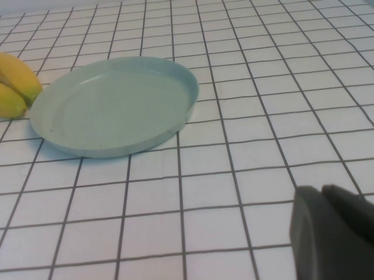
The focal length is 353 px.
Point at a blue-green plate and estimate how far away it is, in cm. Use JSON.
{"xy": [114, 105], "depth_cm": 44.3}
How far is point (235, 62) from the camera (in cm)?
51.7
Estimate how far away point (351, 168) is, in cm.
32.9
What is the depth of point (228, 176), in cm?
33.5
